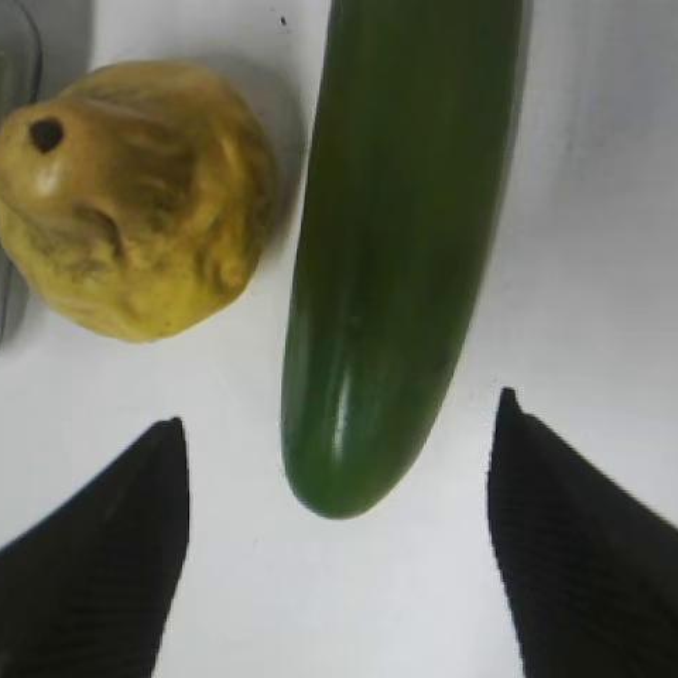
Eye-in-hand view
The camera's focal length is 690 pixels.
Please estimate the fingertips' distance from the cucumber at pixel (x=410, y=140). Roughly is fine. -> 3 inches
